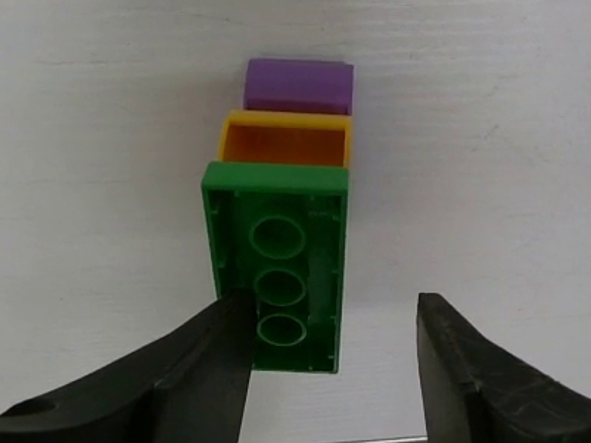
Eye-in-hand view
| the green brick near (274, 218) width | 3cm. |
| more distant of the green brick near (274, 218) / the purple brick near (279, 86) | The purple brick. |
| the purple brick near (279, 86) → the green brick near (274, 218) length | 6cm. |
